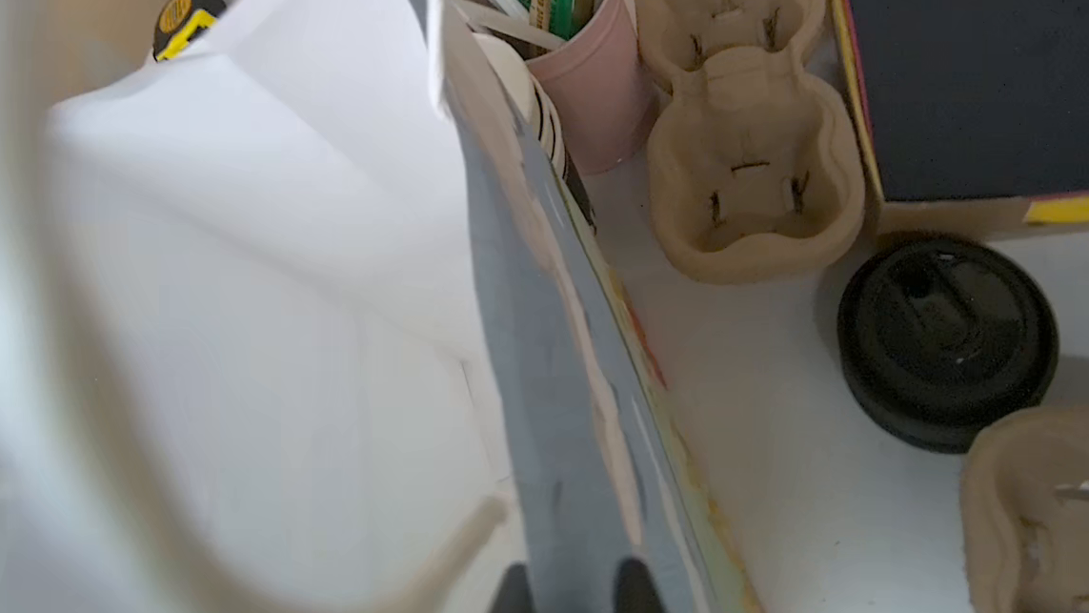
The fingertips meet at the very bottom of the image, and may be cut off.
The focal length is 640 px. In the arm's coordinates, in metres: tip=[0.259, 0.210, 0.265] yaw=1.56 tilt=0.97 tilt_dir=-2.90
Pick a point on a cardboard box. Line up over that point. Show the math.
Cardboard box: pixel (948, 218)
Spot straight below the gripper: (566, 605)
Error right in the image ≈ 0.115 m
Error up in the image ≈ 0.151 m
Image right, in the arm's axes = (cos(yaw), sin(yaw)) = (cos(1.56), sin(1.56)) = (0.011, 1.000)
Image up, in the arm's axes = (-sin(yaw), cos(yaw)) = (-1.000, 0.011)
Move = error right × image right + error up × image up = 0.115 × (0.011, 1.000) + 0.151 × (-1.000, 0.011) = (-0.150, 0.117) m
New position = tip + move = (0.259, 0.210) + (-0.150, 0.117) = (0.109, 0.327) m
Length of the move = √((-0.150)² + 0.117²) = 0.190 m
Lined up already (within 0.02 m)? 0.190 ≥ 0.02, so no
